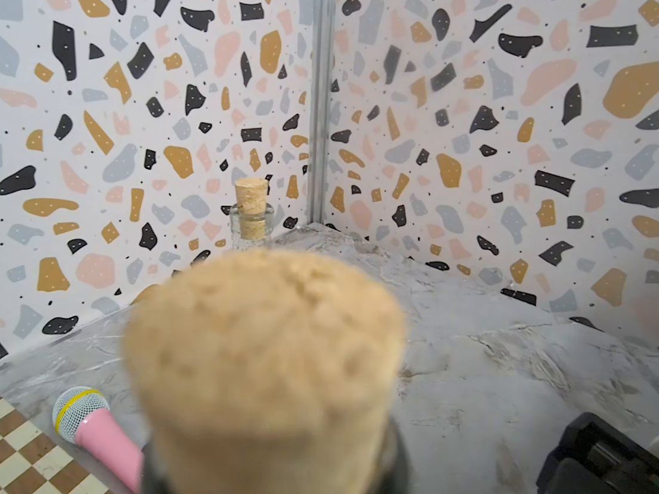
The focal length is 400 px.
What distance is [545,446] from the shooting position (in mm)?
449

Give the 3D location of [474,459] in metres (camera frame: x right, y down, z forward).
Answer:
(0.144, 0.205, 0.422)

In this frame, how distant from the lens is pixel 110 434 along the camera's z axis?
1.161ft

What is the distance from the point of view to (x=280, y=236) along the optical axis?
0.836m

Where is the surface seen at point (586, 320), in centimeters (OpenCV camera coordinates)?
(40.3, 11.2, 69.3)

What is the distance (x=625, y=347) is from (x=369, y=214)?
1.522ft

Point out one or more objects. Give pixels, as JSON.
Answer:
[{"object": "cork", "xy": [266, 397]}]

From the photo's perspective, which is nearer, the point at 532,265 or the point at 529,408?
the point at 529,408

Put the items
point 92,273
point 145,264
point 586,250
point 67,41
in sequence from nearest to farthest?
point 67,41, point 92,273, point 145,264, point 586,250

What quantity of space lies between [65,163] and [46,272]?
0.141 m

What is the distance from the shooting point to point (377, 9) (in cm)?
74.8

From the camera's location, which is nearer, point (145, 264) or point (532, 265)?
point (145, 264)

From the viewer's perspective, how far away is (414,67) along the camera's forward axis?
0.738 meters

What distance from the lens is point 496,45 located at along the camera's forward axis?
659 mm

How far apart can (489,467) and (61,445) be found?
435mm

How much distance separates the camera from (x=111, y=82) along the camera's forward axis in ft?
1.663

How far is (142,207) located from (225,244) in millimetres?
189

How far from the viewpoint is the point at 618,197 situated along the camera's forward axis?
24.65 inches
